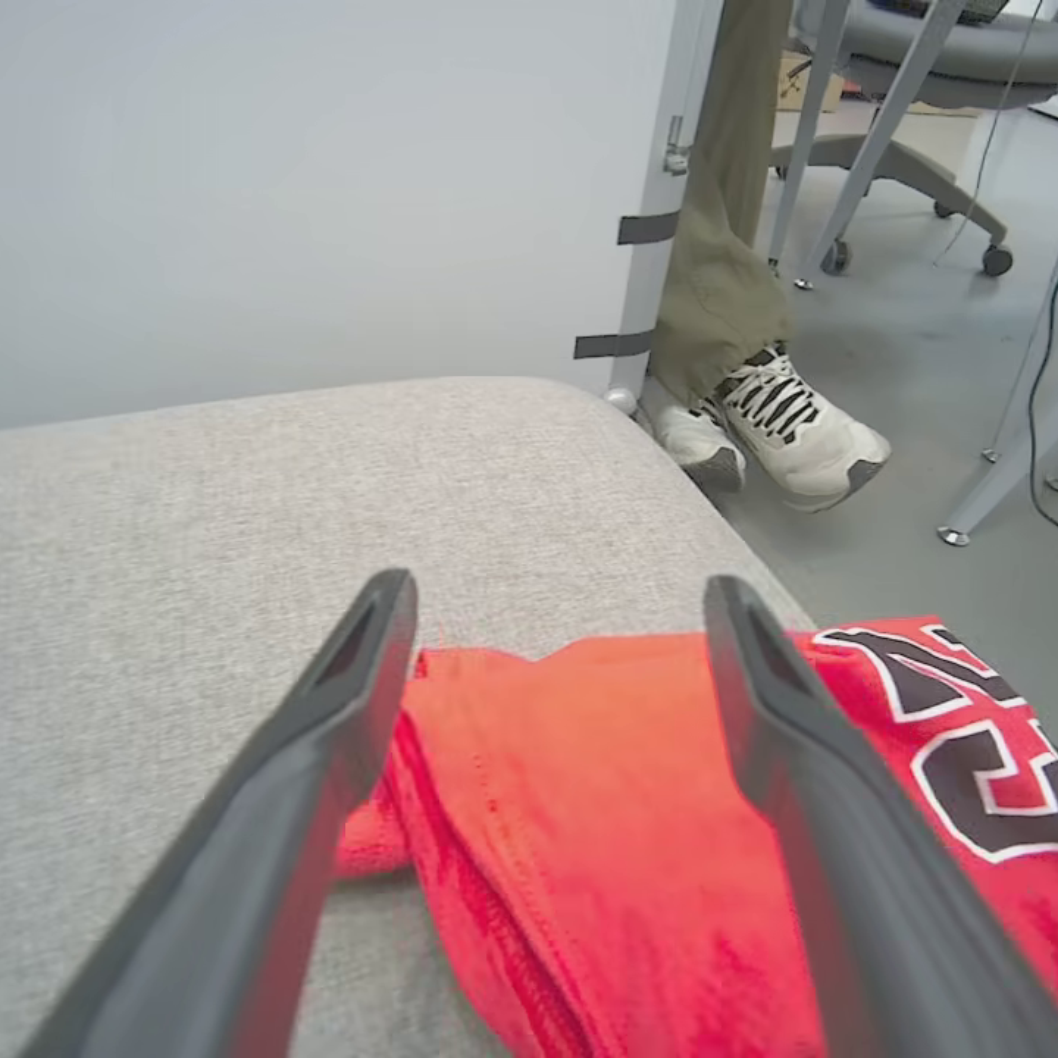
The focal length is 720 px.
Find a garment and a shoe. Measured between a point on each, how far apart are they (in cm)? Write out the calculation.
Garment: at (563, 813), depth ≈ 17.9 cm
Shoe: at (817, 450), depth ≈ 84.4 cm
Difference across the image ≈ 36.4 cm
Depth difference = 84.4 - 17.9 = 66.5 cm
Straight-line distance = sqrt(difference across the image^2 + depth difference^2) = sqrt(36.4^2 + 66.5^2) = 75.8 cm
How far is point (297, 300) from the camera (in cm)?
49.0
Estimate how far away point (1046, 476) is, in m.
1.16
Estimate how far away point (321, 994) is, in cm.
17.0
